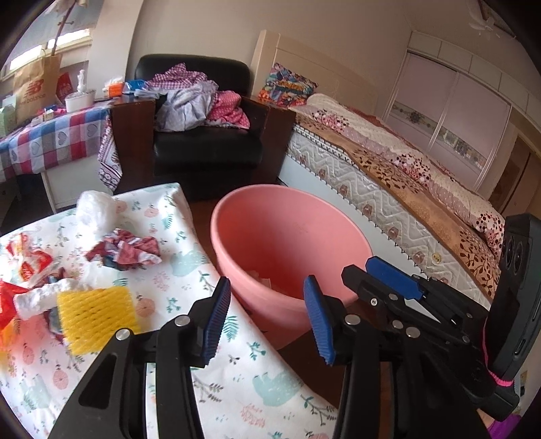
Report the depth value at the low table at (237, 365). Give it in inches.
6.3in

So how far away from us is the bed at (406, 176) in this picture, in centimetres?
82.8cm

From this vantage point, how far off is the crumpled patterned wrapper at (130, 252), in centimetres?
18.4cm

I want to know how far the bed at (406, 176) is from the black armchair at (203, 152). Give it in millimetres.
968mm

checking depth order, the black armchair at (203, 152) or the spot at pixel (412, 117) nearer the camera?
the black armchair at (203, 152)

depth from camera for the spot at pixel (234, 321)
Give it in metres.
0.187m

